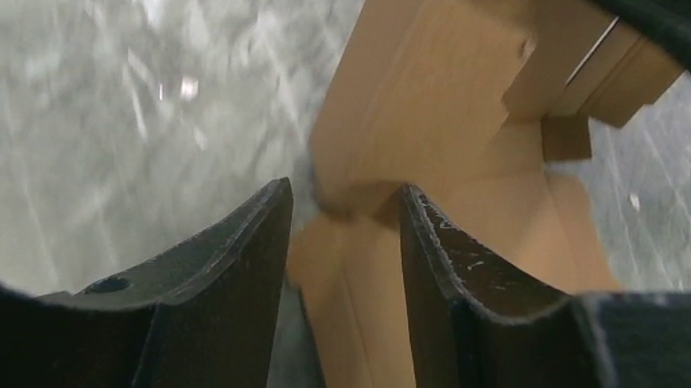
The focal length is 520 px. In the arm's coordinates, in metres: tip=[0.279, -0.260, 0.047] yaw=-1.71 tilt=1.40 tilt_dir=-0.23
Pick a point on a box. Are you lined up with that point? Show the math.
Box: pixel (432, 78)
Going straight down, the gripper lands at: (296, 227)
Offset right in the picture ≈ 0.008 m
Offset up in the picture ≈ 0.022 m
Picture right, in the arm's axes = (cos(yaw), sin(yaw)) = (cos(-1.71), sin(-1.71)) = (-0.139, -0.990)
Picture up, in the arm's axes = (-sin(yaw), cos(yaw)) = (0.990, -0.139)
Move = offset right * picture right + offset up * picture up = 0.008 * (-0.139, -0.990) + 0.022 * (0.990, -0.139) = (0.021, -0.011) m
Goal = tip + move = (0.279, -0.260) + (0.021, -0.011) = (0.300, -0.271) m
Length of the move = sqrt(0.021^2 + (-0.011)^2) = 0.024 m
Lined up (within 0.02 m)? 0.024 >= 0.02, so no
